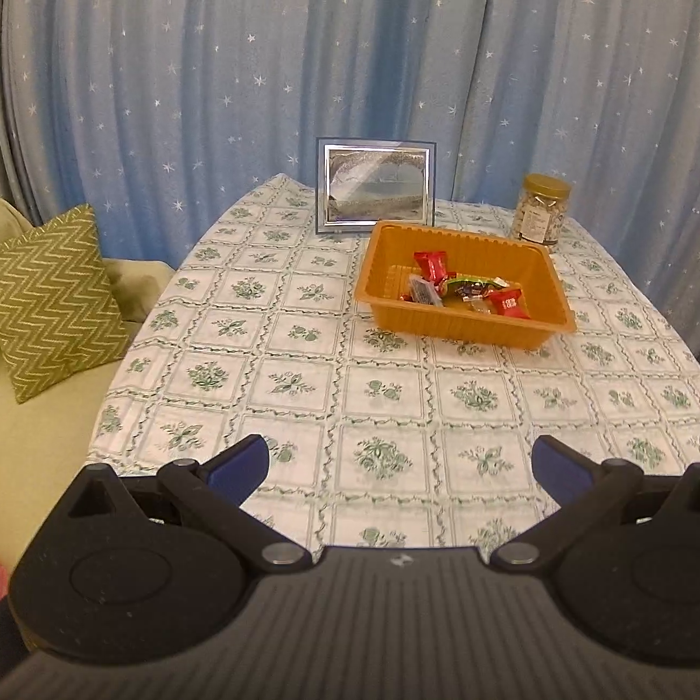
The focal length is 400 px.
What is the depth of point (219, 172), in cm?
88.3
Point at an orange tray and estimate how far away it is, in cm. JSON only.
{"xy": [540, 280], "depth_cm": 56.7}
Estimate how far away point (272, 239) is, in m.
0.66
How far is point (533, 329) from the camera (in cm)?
45.6
